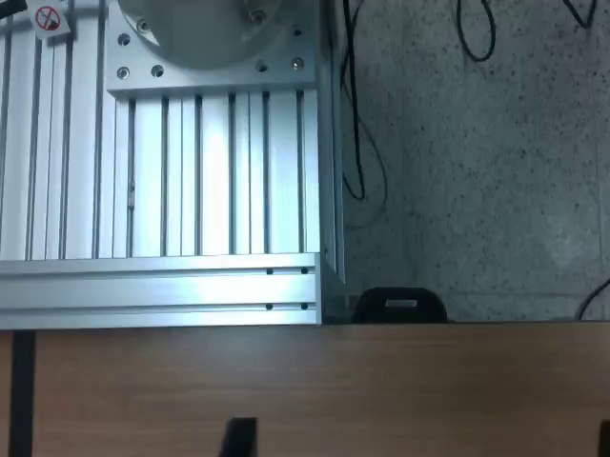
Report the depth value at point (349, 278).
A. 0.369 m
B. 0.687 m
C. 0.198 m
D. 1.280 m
D
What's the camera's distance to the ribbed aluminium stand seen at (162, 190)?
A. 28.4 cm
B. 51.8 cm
B
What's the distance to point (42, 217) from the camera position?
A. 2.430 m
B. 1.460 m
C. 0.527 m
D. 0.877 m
C
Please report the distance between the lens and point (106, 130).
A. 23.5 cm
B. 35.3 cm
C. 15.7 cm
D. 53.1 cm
D
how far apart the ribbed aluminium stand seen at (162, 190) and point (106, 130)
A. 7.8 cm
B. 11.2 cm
A
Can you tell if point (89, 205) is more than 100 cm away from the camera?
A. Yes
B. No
B
